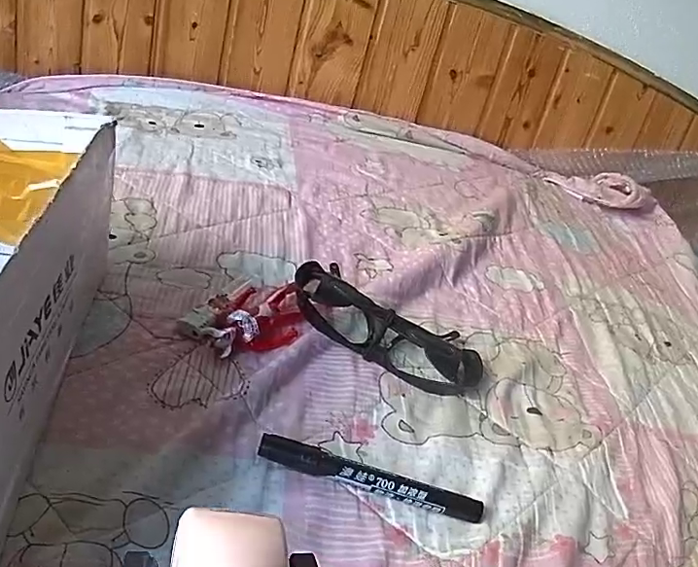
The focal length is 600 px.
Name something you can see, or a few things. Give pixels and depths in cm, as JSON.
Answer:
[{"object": "cardboard box", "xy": [24, 378], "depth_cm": 24.0}, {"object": "pink quilt", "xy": [559, 339], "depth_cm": 51.7}]

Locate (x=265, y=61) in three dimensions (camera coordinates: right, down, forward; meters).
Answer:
(-0.096, -0.297, 0.753)

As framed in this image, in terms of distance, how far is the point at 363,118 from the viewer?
0.803 meters

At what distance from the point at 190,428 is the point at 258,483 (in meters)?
0.049

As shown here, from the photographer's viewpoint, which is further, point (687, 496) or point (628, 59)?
point (628, 59)

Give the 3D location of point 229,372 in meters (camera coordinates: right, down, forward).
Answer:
(-0.075, 0.055, 0.368)

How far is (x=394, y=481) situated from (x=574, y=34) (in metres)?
0.735

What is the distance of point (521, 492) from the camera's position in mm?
354

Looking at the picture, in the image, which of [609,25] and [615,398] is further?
[609,25]

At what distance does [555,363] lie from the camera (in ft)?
1.598

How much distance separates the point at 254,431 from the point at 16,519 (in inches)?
5.63

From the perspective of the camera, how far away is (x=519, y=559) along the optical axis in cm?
31.1

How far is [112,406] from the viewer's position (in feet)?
1.037

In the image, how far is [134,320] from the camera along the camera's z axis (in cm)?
38.0

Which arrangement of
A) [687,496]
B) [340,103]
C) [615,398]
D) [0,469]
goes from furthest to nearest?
[340,103] > [615,398] > [687,496] > [0,469]

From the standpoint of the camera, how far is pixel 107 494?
267 mm

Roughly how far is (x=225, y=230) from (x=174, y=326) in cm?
13.4

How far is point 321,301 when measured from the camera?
40.6cm
